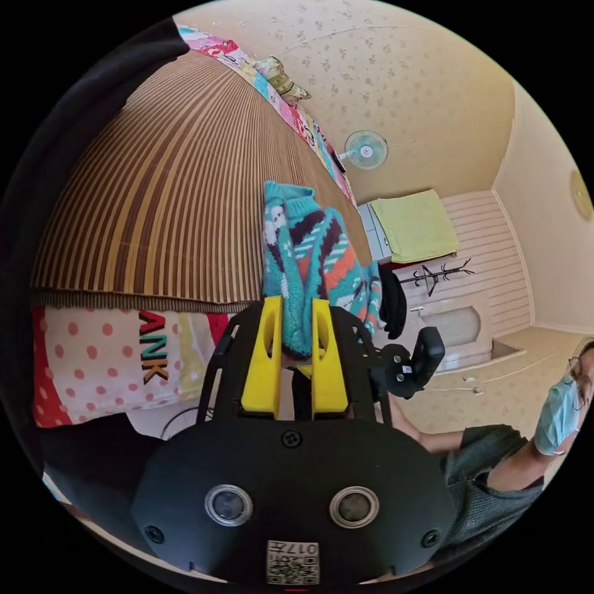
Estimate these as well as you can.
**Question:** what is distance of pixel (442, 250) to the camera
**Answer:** 1.78 m

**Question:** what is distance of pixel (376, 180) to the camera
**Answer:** 1.74 m

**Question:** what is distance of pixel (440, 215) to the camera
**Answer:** 1.74 m

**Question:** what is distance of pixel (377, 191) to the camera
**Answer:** 1.93 m

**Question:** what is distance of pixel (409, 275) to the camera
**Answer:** 2.21 m

